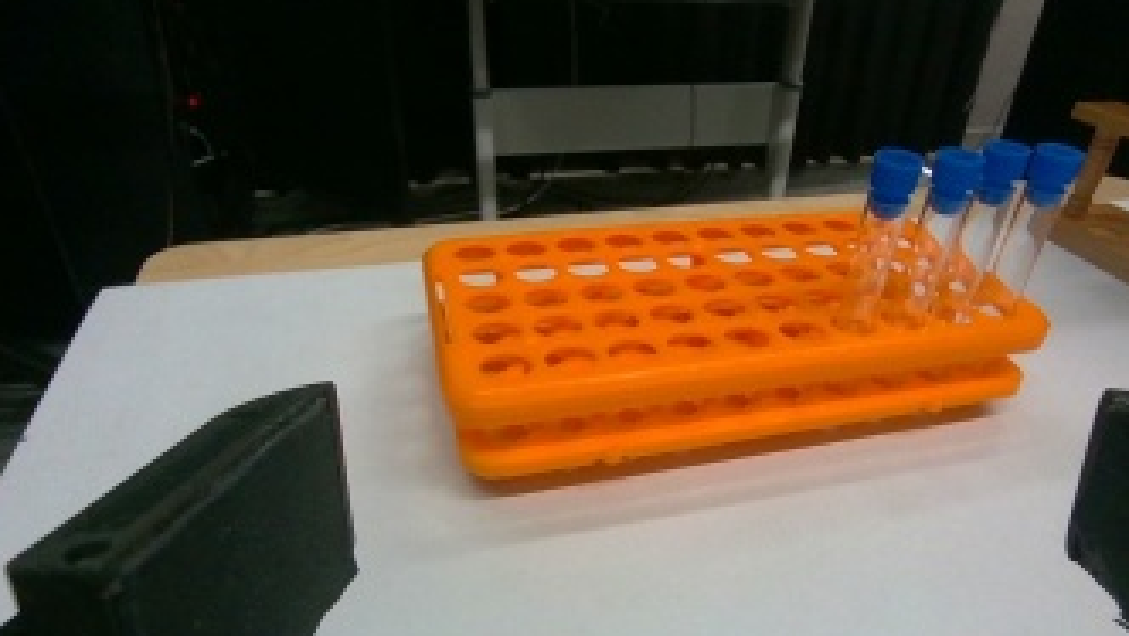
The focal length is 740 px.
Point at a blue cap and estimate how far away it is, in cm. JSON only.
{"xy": [896, 168], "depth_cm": 24.3}
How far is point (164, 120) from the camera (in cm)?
120.5
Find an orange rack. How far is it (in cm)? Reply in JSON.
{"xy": [637, 341], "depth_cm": 27.3}
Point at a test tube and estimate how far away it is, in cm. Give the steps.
Position in the image: (1055, 161)
Opposite edges: (993, 300), (1063, 145)
Apparent size = √((1063 − 993)² + (300 − 145)²) = 170 px
True size ≈ 6.3 cm
Distance from the camera = focal length × true size ÷ apparent size = 740 × 6.3 ÷ 170 = 27.4 cm
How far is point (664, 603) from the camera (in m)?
0.23
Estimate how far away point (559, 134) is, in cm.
175.3
